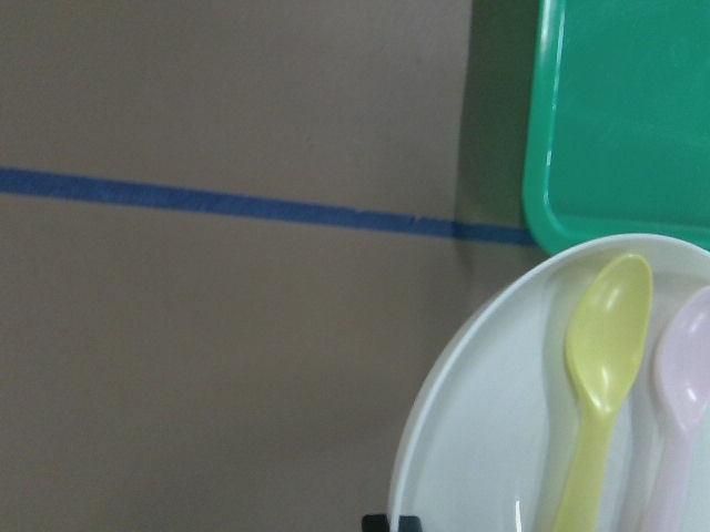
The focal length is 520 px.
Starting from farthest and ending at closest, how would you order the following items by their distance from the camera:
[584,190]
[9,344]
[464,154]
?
[584,190] > [464,154] > [9,344]

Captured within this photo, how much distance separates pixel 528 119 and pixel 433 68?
0.212 ft

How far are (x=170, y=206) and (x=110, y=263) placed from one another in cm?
3.5

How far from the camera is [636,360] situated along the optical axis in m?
0.189

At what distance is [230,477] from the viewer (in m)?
0.245

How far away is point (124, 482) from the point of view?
0.230 meters

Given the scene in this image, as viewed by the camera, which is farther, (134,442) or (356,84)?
(356,84)

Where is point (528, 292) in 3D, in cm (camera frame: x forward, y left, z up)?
(17.8, -6.0, -0.8)

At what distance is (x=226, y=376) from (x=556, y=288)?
151 millimetres

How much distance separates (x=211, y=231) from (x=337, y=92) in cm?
9.1

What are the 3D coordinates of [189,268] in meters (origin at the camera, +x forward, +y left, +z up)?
(0.233, 0.075, 0.000)

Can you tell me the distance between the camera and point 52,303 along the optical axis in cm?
21.4

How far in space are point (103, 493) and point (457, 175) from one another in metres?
0.229

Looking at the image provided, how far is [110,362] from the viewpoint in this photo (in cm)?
22.4

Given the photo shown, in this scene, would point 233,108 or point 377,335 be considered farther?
point 377,335

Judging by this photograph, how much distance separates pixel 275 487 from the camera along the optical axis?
253mm

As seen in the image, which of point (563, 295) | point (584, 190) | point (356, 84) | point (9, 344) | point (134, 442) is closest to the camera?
point (563, 295)

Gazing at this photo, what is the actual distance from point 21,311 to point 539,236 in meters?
0.244

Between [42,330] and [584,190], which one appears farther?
[584,190]

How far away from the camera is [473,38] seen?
10.77 inches

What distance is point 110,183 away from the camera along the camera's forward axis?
21.8 centimetres

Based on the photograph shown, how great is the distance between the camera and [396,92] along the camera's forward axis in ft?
0.855

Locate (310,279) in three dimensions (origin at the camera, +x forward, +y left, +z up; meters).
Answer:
(0.255, 0.022, -0.005)
